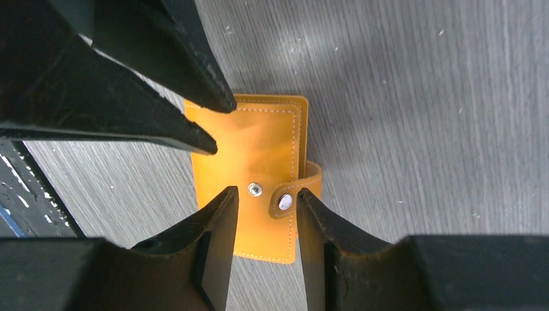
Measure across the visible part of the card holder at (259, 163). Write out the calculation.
Physical size ≈ 8.0 cm
Edge pixels: (195, 187), (321, 170)
Size in pixels = √((321 - 195)² + (187 - 170)²) = 127 px
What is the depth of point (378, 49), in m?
0.151
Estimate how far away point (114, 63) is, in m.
0.060
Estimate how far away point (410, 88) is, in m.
0.156
